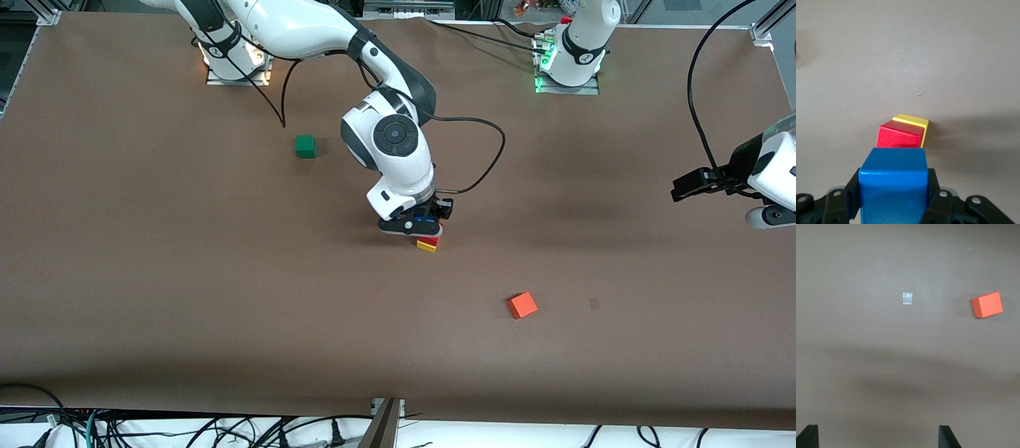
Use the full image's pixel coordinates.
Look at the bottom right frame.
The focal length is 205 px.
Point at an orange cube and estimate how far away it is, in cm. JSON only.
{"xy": [987, 304], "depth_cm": 47.9}
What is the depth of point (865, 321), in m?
0.545
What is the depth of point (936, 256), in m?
0.510
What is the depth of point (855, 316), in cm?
54.3
